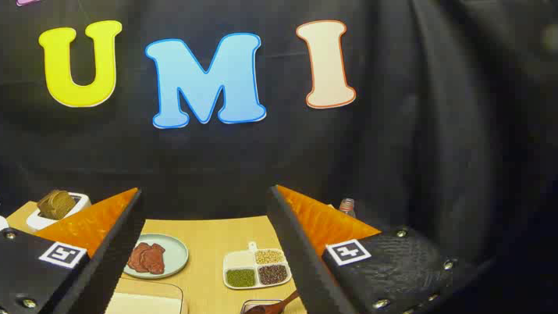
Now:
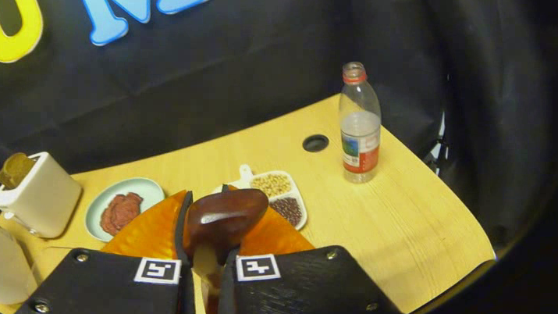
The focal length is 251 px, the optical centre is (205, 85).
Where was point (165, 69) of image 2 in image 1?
[206, 161]
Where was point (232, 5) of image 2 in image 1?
[274, 127]
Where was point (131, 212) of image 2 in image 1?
[157, 258]
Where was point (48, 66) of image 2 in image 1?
[102, 123]
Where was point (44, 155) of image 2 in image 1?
[84, 197]
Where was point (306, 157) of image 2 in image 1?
hidden
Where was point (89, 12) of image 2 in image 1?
[160, 97]
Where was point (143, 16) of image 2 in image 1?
[204, 118]
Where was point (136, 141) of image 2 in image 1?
[157, 206]
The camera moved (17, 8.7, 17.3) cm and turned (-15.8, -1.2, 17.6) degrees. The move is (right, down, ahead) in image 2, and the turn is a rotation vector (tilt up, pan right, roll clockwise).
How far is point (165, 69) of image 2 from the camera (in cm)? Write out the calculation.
Same point in image 1: (206, 161)
Lens distortion: too large to triangulate
Depth by eye ~ 62.9 cm
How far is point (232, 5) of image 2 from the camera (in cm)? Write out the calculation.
Same point in image 1: (274, 127)
Lens distortion: too large to triangulate
Depth by eye ~ 57.4 cm
